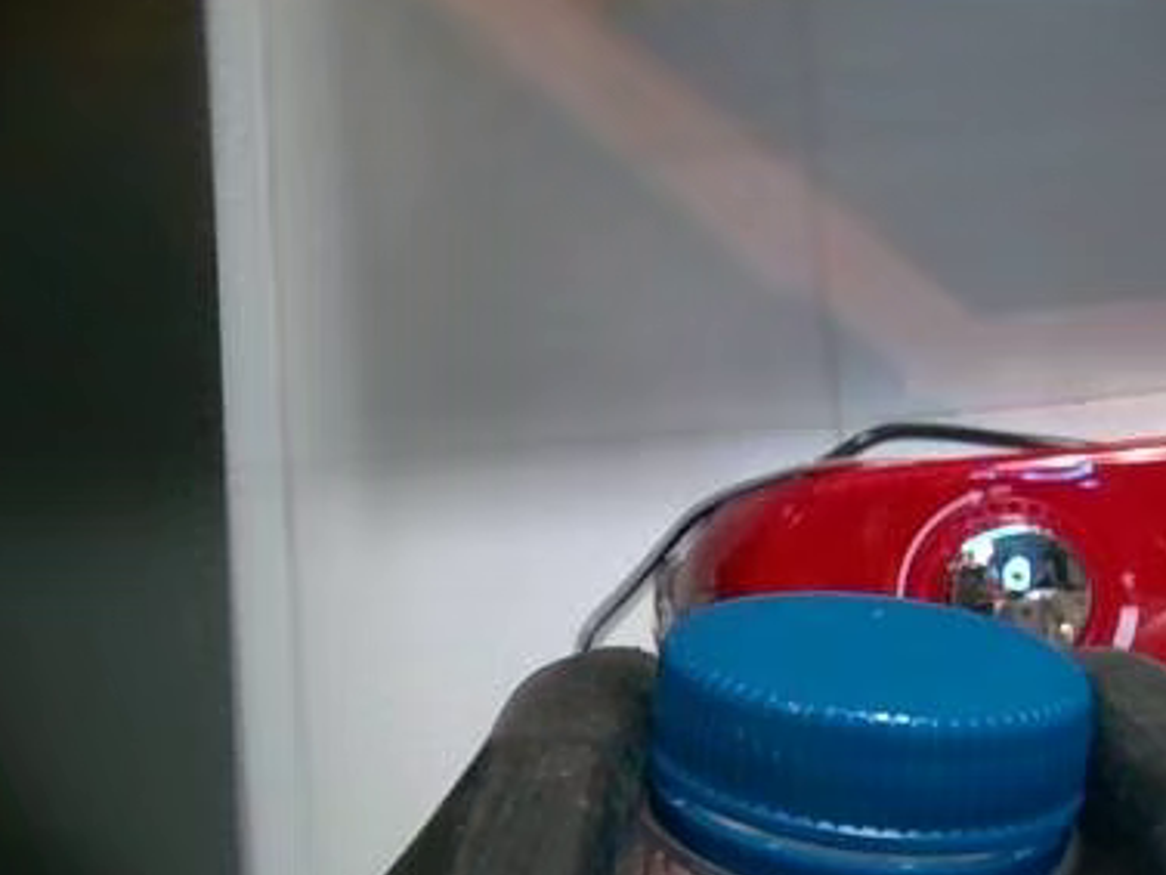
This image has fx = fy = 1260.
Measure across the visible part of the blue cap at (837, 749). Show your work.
True size: about 2.8 cm
Opposite edges: (653, 726), (1083, 780)
Size in pixels = sqrt((1083 - 653)^2 + (780 - 726)^2) = 433 px
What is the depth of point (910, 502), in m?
0.417
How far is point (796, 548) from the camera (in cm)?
42.2
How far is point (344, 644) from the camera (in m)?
0.652
